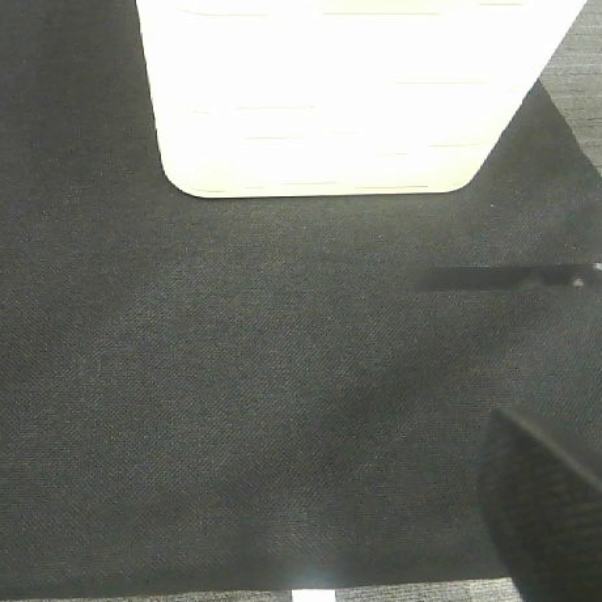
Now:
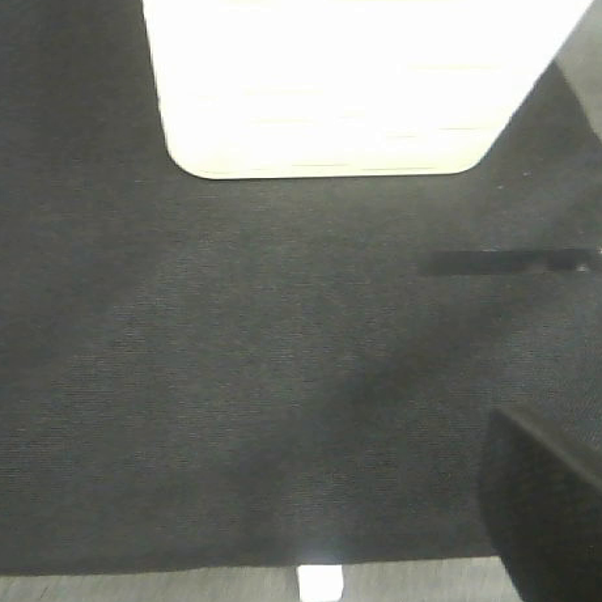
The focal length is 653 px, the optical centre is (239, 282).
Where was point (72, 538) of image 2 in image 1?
[60, 557]
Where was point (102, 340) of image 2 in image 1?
[95, 356]
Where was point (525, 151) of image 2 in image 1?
[516, 171]
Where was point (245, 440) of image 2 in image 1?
[239, 455]
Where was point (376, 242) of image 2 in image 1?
[370, 259]
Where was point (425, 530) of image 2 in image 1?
[426, 547]
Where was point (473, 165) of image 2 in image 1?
[464, 184]
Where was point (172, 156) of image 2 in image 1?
[166, 175]
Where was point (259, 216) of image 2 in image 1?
[253, 234]
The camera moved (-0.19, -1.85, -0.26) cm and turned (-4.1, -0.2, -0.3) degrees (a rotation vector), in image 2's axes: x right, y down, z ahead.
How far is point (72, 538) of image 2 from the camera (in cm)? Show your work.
Match in image 1: (60, 557)
Lens distortion: small
With the camera's turn undone = (60, 557) rotated by (4.1, 0.2, 0.3) degrees = (66, 502)
Disparity in y = 502 - 538 = -36 px
Pixels from centre = 502 - 282 = 220 px
Depth = (focal length * move down - pixels from centre * move ahead) / disparity = (653 * (-1.85) - 220 * (-0.26)) / (-36) = (-1208.05 - (-57.2)) / (-36) = -1150.85 / (-36) = 32.0 cm
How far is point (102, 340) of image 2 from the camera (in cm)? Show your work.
Match in image 1: (95, 356)
Lens distortion: small
With the camera's turn undone = (95, 356) rotated by (4.1, 0.2, 0.3) degrees = (98, 308)
Disparity in y = 308 - 340 = -32 px
Pixels from centre = 308 - 282 = 26 px
Depth = (focal length * move down - pixels from centre * move ahead) / disparity = (653 * (-1.85) - 26 * (-0.26)) / (-32) = (-1208.05 - (-6.76)) / (-32) = -1201.29 / (-32) = 37.5 cm
